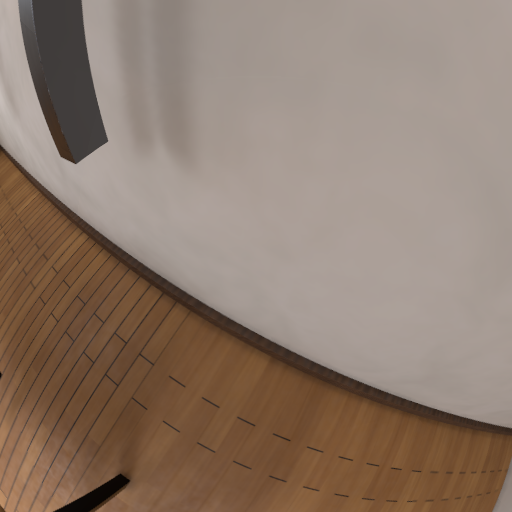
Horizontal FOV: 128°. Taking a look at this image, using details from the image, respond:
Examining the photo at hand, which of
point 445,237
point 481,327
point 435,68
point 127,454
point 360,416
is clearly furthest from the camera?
point 360,416

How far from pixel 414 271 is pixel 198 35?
1.494 ft

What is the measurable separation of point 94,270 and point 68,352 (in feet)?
1.673

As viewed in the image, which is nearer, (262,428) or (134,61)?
(134,61)

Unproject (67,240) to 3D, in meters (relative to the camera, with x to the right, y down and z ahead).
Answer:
(-1.309, -0.108, 1.214)

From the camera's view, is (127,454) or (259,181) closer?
(259,181)

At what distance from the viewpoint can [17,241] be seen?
1142mm

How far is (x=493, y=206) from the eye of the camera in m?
0.162

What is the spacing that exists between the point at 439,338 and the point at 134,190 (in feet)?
2.788

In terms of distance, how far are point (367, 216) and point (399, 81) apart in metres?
0.182

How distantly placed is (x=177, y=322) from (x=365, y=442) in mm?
1137

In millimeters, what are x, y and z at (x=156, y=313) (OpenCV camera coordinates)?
(-502, 290, 1058)

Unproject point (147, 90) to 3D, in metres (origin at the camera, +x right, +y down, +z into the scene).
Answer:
(-0.180, -0.274, 0.280)

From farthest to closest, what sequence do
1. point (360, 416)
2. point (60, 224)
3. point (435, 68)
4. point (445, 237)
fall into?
point (60, 224) > point (360, 416) > point (445, 237) > point (435, 68)

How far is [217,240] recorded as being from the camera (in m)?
0.527

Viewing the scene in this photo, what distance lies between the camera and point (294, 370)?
0.981 m

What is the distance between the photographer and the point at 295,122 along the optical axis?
0.777 feet

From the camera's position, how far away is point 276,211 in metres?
0.367

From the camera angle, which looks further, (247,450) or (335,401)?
(335,401)

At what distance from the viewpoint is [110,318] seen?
1.002m

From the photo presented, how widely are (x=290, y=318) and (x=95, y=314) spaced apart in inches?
40.61

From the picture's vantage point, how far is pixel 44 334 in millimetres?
865

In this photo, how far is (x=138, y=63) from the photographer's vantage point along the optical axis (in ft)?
0.790
